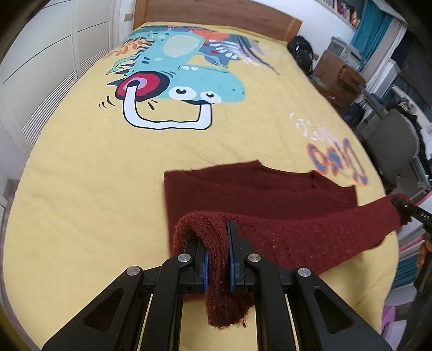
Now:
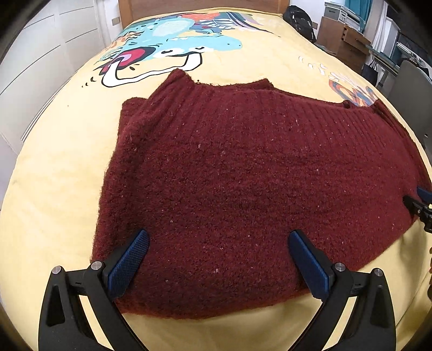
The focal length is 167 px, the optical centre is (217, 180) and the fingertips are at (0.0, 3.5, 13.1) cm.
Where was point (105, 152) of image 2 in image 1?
[151, 202]
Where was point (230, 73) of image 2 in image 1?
[233, 139]
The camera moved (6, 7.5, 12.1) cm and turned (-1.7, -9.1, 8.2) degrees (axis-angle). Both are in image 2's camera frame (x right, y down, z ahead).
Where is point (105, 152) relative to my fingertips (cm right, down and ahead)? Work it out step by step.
Same point in image 1: (151, 202)
Lens distortion: too large to triangulate
Estimated depth ≈ 16.3 cm
Right of the camera ≈ -13.1 cm
Down from the camera ≈ -3.3 cm
From the fingertips = (right, down, depth) − fingertips = (-13.1, -3.3, 16.3) − (0.0, 3.5, 13.1) = (-13.1, -6.8, 3.2) cm
Would the fingertips close on that exact spot? no
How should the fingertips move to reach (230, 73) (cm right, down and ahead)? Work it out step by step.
Same point in image 1: (233, 139)
Lens distortion: too large to triangulate
Estimated depth ≈ 25.2 cm
Right of the camera ≈ 2.4 cm
Down from the camera ≈ -18.9 cm
From the fingertips = (right, down, depth) − fingertips = (2.4, -18.9, 25.2) − (0.0, 3.5, 13.1) = (2.4, -22.4, 12.1) cm
Would the fingertips close on that exact spot? no
